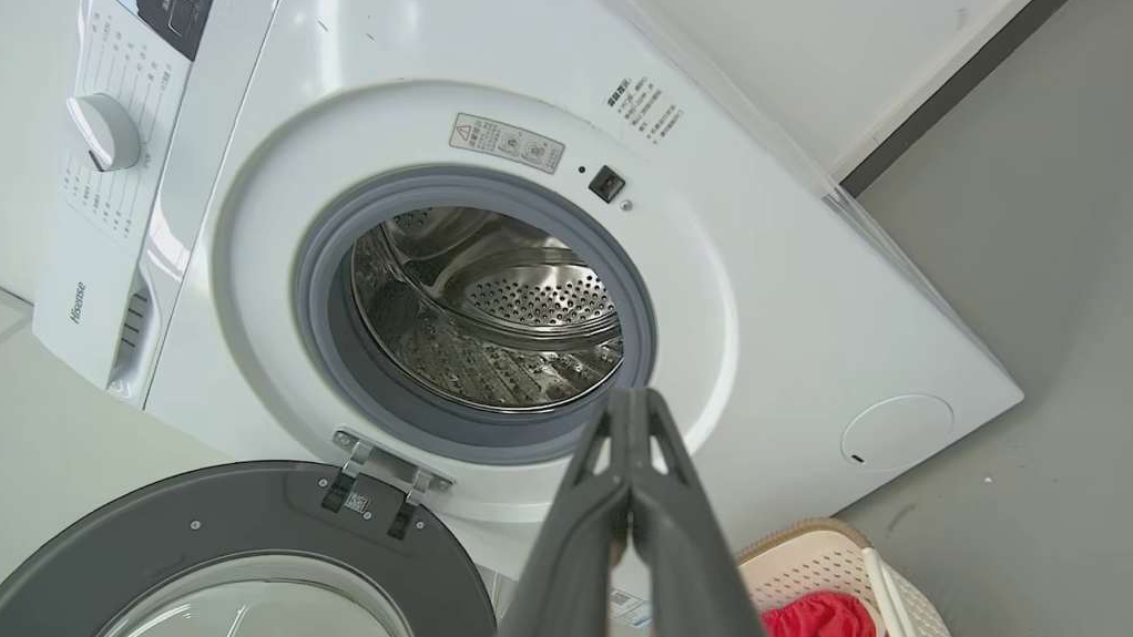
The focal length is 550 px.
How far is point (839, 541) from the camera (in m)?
0.524
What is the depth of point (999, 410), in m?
0.552
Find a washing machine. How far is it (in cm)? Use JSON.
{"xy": [406, 150], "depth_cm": 42.1}
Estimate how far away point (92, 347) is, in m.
0.540
